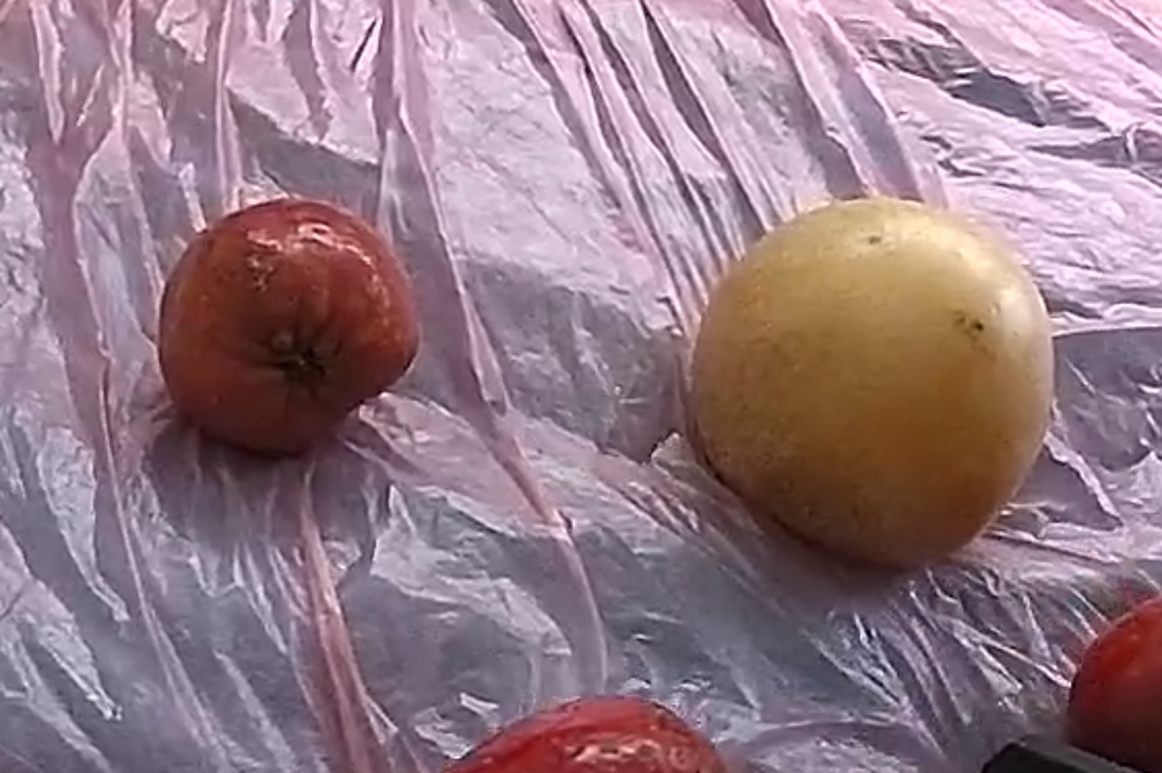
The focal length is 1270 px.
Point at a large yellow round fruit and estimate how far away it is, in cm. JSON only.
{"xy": [873, 360], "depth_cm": 15.7}
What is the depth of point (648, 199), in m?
0.204
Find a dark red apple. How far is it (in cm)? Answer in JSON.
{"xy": [286, 313], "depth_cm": 14.5}
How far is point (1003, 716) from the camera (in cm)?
16.3
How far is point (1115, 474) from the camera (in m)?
0.197
